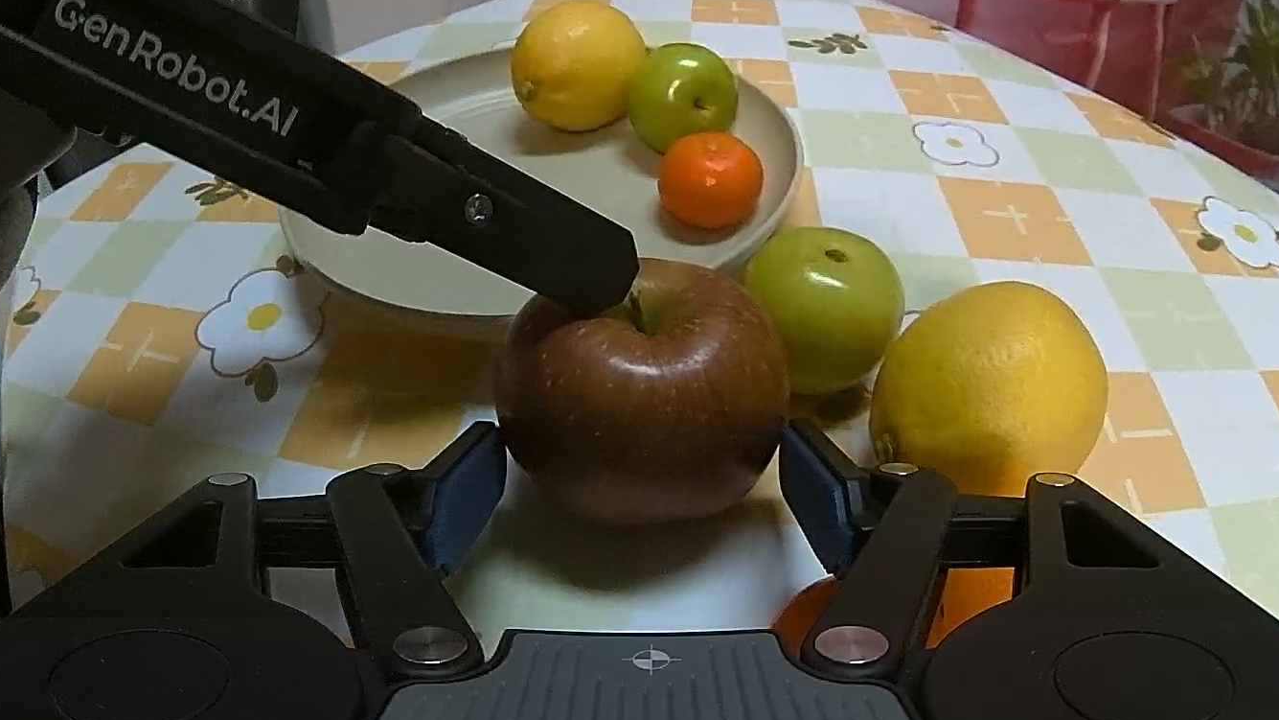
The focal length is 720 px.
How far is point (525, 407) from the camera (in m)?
0.127
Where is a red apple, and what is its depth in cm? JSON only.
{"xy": [643, 399], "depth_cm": 12.0}
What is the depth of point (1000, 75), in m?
0.369
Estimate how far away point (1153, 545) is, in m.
0.063
